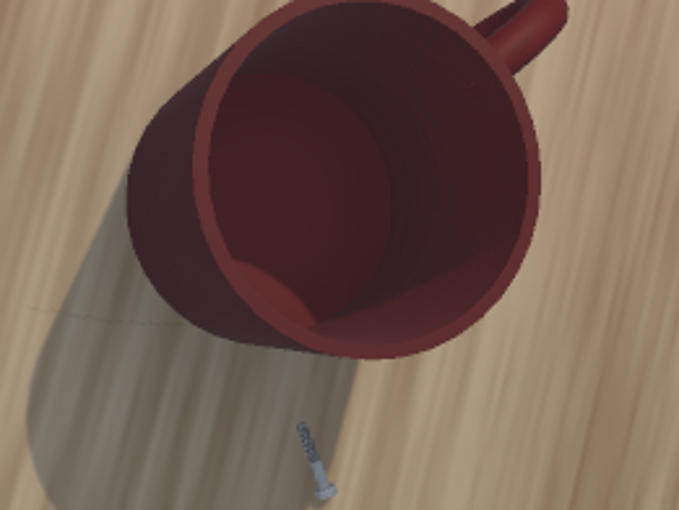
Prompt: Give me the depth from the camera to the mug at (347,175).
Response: Roughly 29.8 cm.

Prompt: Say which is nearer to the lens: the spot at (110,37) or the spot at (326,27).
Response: It's the spot at (326,27).

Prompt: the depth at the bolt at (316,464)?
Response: About 29.1 cm.

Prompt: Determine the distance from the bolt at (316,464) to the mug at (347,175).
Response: roughly 7.6 cm

